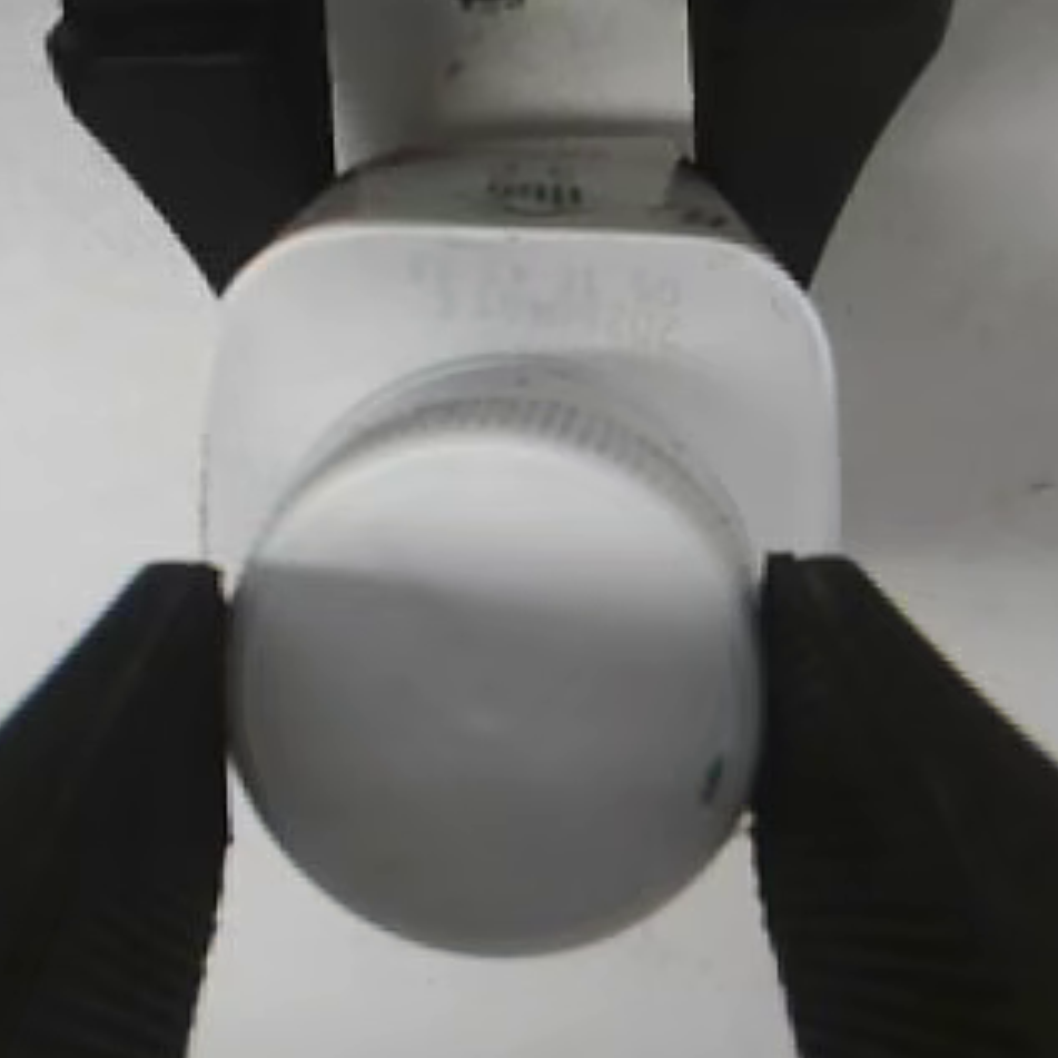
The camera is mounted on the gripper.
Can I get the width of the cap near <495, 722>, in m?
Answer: 0.036
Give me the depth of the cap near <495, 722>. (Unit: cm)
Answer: 11.2
